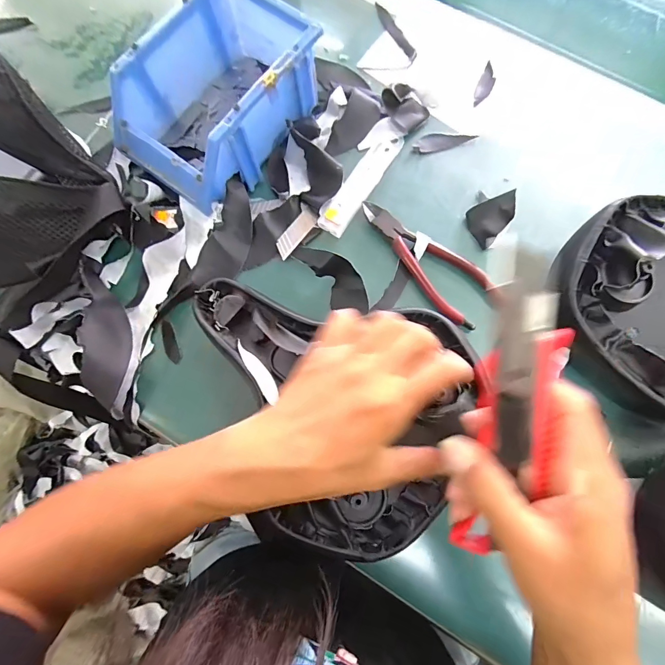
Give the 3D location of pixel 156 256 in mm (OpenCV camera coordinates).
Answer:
(-160, -67, 349)

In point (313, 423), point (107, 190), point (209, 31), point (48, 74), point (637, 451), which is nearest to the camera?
point (313, 423)

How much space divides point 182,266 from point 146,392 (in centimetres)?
12.0

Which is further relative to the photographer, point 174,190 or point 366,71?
point 366,71

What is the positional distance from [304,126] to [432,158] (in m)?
0.130

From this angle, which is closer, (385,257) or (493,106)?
(385,257)

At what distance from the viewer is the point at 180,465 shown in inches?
8.02

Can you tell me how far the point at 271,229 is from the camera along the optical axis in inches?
14.25

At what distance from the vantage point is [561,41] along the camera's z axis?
56.8 centimetres

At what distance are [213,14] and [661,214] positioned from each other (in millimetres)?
427

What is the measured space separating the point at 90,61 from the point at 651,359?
629 millimetres

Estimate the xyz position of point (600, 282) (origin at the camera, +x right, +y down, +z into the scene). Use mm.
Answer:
(204, -37, 276)

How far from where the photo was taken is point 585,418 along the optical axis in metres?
0.157

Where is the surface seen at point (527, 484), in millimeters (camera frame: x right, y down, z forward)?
(92, 72, 165)

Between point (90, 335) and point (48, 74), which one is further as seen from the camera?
point (48, 74)

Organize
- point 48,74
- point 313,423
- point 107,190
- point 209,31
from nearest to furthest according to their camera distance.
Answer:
1. point 313,423
2. point 107,190
3. point 209,31
4. point 48,74

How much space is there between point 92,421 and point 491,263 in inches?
27.96

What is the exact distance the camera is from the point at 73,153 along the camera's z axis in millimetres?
329

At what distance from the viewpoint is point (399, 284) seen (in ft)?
1.136

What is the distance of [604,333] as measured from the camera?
284 millimetres

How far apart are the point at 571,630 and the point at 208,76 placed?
0.514 metres

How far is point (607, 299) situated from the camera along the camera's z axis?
0.282 metres

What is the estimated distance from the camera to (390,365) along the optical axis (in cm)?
20.6
